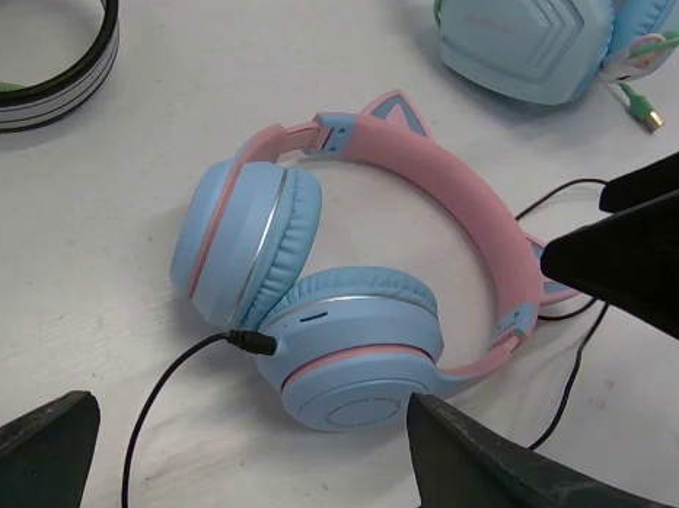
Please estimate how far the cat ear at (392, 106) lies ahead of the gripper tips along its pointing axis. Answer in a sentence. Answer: Counting only the direction the gripper points, the cat ear at (392, 106) is ahead of the jaw tips by 26.1 cm.
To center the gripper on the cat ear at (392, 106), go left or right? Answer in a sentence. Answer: The cat ear at (392, 106) is positioned to the gripper's right.
